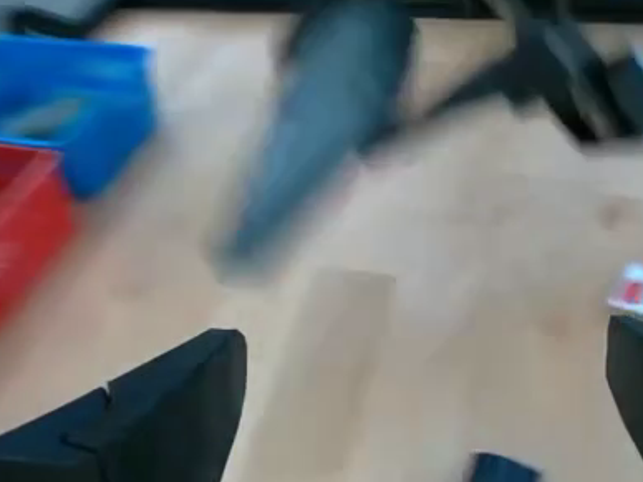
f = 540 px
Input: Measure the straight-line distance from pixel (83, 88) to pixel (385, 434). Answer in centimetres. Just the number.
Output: 33.9
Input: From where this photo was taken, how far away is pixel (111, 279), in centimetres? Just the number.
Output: 32.5
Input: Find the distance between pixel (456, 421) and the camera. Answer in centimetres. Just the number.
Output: 23.2
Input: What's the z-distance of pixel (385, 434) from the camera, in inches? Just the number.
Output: 9.2
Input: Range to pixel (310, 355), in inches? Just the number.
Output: 10.5
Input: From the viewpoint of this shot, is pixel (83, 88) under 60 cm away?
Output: yes
